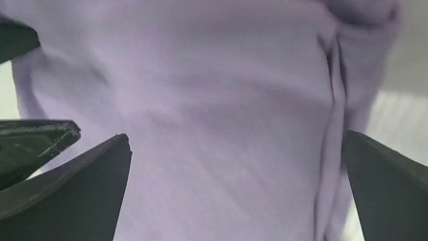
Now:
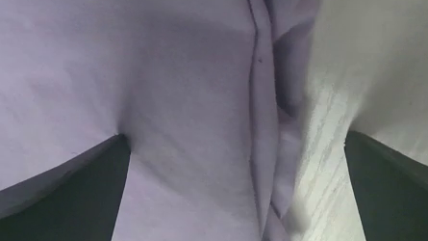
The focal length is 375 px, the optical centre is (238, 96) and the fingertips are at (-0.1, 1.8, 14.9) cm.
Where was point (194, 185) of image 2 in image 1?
[266, 210]
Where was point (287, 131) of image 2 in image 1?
[344, 176]
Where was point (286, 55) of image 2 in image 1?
[352, 118]
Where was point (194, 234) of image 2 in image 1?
out of view
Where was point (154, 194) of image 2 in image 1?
[230, 214]
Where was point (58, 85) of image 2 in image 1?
[172, 119]
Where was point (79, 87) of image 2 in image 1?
[188, 123]
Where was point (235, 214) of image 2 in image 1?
[295, 237]
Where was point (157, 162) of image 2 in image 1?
[238, 188]
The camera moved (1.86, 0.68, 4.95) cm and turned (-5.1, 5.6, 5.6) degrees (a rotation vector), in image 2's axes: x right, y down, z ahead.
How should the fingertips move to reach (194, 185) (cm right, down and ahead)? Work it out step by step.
In image 1: (266, 210)
Lens distortion: small
With the camera's turn undone = (266, 210) rotated by (5.1, -5.6, -5.6) degrees = (238, 173)
Parallax in x = 238 - 194 = 44 px
Pixels from centre = 238 - 238 = 0 px
Depth = (focal length · move right - pixels from centre · move ahead) / parallax = (375 · 1.86 - 0 · 4.95) / 44 = (697.5 - 0) / 44 = 697.5 / 44 = 15.9 cm
Right of the camera = (x - centre x) · depth / focal length = (194 - 238) · 15.9 / 375 = -1.9 cm
Down from the camera = (y - centre y) · depth / focal length = (185 - 96) · 15.9 / 375 = 3.8 cm
From the fingertips = (right, down, depth) - fingertips = (-1.9, 3.8, 15.9) - (-0.1, 1.8, 14.9) = (-1.8, 2.0, 1.0) cm
Would the fingertips close on that exact spot? no
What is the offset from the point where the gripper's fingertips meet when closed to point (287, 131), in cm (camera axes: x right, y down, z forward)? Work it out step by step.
In image 1: (344, 176)
Lens distortion: small
With the camera's turn undone = (344, 176) rotated by (5.1, -5.6, -5.6) degrees = (310, 132)
Parallax in x = 310 - 287 = 23 px
Pixels from centre = 310 - 238 = 72 px
Depth = (focal length · move right - pixels from centre · move ahead) / parallax = (375 · 1.86 - 72 · 4.95) / 23 = (697.5 - 356.4) / 23 = 341.1 / 23 = 14.8 cm
Right of the camera = (x - centre x) · depth / focal length = (287 - 238) · 14.8 / 375 = 1.9 cm
Down from the camera = (y - centre y) · depth / focal length = (131 - 96) · 14.8 / 375 = 1.4 cm
From the fingertips = (right, down, depth) - fingertips = (1.9, 1.4, 14.8) - (-0.1, 1.8, 14.9) = (2.0, -0.4, -0.1) cm
Would the fingertips close on that exact spot? maybe
